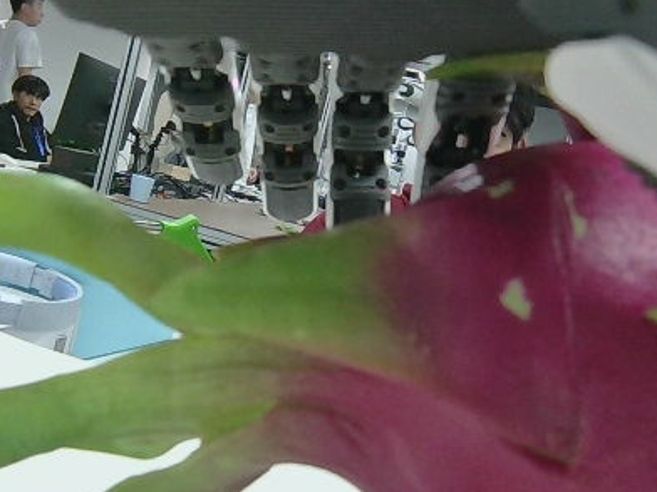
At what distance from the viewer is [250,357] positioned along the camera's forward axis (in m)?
0.121

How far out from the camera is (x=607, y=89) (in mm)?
83

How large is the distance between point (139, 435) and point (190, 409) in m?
0.011

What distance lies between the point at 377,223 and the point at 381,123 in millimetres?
93

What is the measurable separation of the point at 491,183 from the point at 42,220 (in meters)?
0.072

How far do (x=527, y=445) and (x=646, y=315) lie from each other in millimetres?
21

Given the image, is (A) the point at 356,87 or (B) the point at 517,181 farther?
(A) the point at 356,87

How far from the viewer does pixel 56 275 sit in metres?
0.745

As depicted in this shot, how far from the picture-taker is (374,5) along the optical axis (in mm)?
86

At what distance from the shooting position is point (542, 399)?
0.096 metres

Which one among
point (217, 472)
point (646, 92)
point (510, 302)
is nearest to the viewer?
point (646, 92)

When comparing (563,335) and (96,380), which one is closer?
(563,335)

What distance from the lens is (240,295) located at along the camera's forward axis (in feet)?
0.378

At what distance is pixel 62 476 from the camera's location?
0.360 m

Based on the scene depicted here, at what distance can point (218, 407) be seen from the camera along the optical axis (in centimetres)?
12.4

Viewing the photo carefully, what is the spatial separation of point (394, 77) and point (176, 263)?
84mm

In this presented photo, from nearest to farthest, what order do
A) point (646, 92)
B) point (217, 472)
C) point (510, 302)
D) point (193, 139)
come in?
1. point (646, 92)
2. point (510, 302)
3. point (217, 472)
4. point (193, 139)

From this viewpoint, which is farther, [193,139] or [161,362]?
[193,139]

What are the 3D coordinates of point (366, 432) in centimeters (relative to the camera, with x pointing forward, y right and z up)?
(11.3, 0.5, -2.7)

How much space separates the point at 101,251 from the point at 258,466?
0.141ft

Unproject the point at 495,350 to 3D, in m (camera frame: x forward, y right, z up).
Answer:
(0.100, 0.021, -0.013)

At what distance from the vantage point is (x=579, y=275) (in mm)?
98

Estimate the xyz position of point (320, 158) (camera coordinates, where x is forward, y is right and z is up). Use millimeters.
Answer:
(227, -2, 26)
